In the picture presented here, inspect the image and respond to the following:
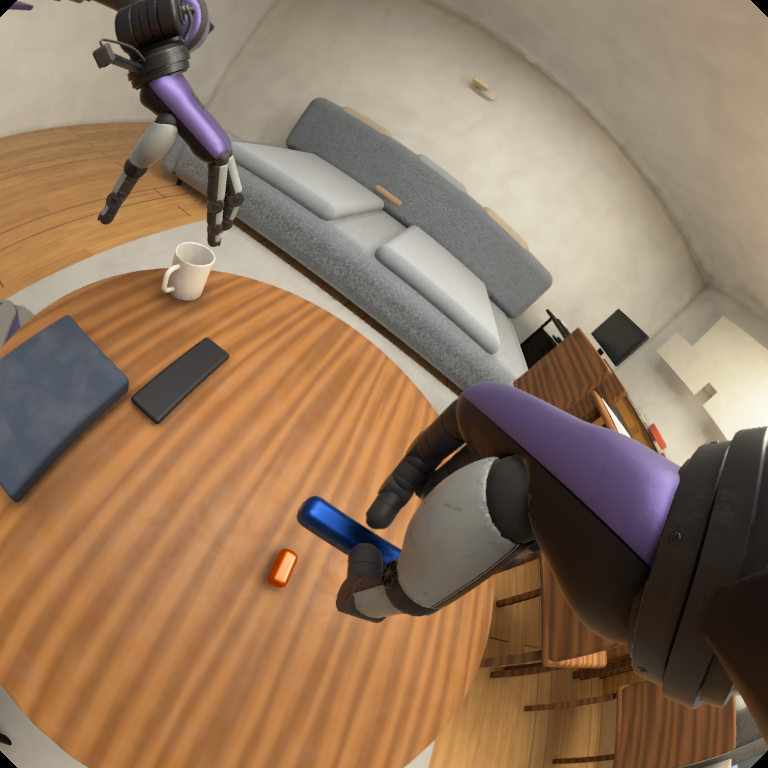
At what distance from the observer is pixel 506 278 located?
2.806 metres

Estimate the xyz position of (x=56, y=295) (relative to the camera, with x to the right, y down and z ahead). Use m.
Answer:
(-1.195, -0.323, 0.694)

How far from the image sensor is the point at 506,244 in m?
2.628

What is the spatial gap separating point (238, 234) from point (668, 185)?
3.809 meters

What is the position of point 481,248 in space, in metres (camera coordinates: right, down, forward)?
(0.909, -1.263, 2.708)

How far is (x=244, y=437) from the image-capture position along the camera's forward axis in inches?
19.36

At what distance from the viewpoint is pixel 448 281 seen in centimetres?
196.8

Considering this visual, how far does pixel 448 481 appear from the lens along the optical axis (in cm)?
13.6

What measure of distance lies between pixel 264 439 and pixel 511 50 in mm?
3948

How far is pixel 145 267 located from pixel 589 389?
1.907 metres

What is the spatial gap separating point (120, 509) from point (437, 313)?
5.611ft

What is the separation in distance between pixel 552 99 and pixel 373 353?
11.269ft

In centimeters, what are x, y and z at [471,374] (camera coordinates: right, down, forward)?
(52.7, -5.7, 188.0)

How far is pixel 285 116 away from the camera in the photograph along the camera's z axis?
260.3 cm

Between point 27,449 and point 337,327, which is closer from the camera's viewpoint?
point 27,449

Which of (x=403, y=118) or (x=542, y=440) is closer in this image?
(x=542, y=440)

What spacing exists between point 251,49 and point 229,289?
165.62 inches

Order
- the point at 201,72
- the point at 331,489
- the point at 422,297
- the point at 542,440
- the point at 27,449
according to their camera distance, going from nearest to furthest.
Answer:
the point at 542,440 → the point at 27,449 → the point at 331,489 → the point at 422,297 → the point at 201,72

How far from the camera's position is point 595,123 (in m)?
1.978

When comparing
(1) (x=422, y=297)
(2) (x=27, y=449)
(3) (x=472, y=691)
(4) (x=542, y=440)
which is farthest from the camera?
(1) (x=422, y=297)

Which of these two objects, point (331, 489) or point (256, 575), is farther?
point (331, 489)

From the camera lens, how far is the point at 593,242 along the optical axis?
271.3 cm

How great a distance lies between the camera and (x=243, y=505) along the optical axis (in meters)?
0.419
